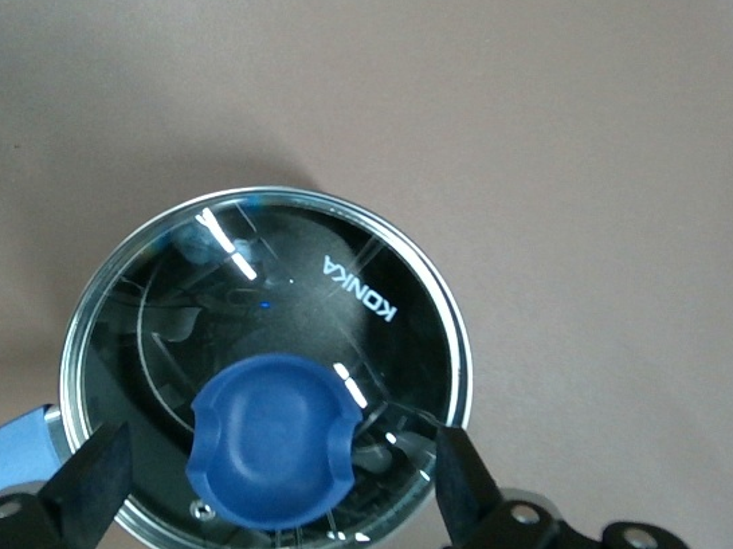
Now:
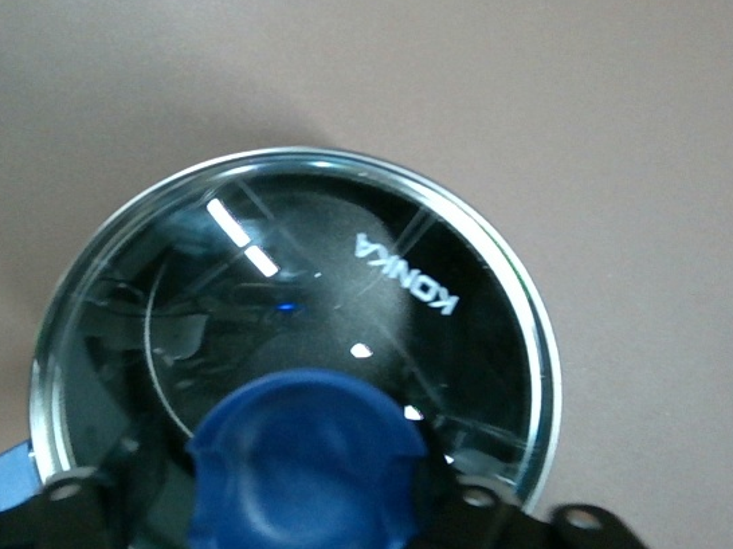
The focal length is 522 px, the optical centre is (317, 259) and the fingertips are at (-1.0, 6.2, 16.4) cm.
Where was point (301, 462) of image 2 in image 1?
[272, 422]
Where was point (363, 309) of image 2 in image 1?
[325, 312]
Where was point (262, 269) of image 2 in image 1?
[248, 275]
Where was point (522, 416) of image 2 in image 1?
[443, 404]
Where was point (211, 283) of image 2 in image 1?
[205, 284]
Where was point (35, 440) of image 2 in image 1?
[63, 401]
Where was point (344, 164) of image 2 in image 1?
[319, 202]
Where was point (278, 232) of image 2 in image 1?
[265, 251]
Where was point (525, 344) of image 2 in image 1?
[449, 348]
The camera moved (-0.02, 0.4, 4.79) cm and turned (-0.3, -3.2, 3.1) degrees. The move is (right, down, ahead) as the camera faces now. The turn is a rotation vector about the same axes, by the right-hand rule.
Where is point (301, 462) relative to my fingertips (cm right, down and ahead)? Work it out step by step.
In image 1: (272, 422)
Lens distortion: small
With the camera's turn undone = (272, 422) rotated by (0.3, 3.2, -3.1) degrees = (310, 420)
Shift in y = 420 - 462 = -42 px
Pixels from centre = 420 - 259 = 161 px
Depth = (focal length · move down - pixels from centre · move ahead) / shift = (522 · 0.4 - 161 · 4.79) / (-42) = (208.8 - 771.19) / (-42) = -562.39 / (-42) = 13.4 cm
Right of the camera = (x - centre x) · depth / focal length = (301 - 317) · 13.4 / 522 = -0.4 cm
Down from the camera = (y - centre y) · depth / focal length = (462 - 259) · 13.4 / 522 = 5.2 cm
From the fingertips = (right, down, depth) - fingertips = (-0.4, 5.2, 13.4) - (-1.0, 6.2, 16.4) = (0.6, -1.0, -3.0) cm
Is that point where the fingertips would close? maybe
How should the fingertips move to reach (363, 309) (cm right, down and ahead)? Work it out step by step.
In image 1: (325, 312)
Lens distortion: small
With the camera's turn undone = (325, 312) rotated by (0.3, 3.2, -3.1) degrees = (357, 308)
Shift in x = 357 - 363 = -6 px, too small to triangulate
Estimated depth ≈ 17.9 cm
Right of the camera = (x - centre x) · depth / focal length = (363 - 317) · 17.9 / 522 = 1.6 cm
Down from the camera = (y - centre y) · depth / focal length = (309 - 259) · 17.9 / 522 = 1.7 cm
From the fingertips = (right, down, depth) - fingertips = (1.6, 1.7, 17.9) - (-1.0, 6.2, 16.4) = (2.6, -4.5, 1.5) cm
Is that point where the fingertips would close? no
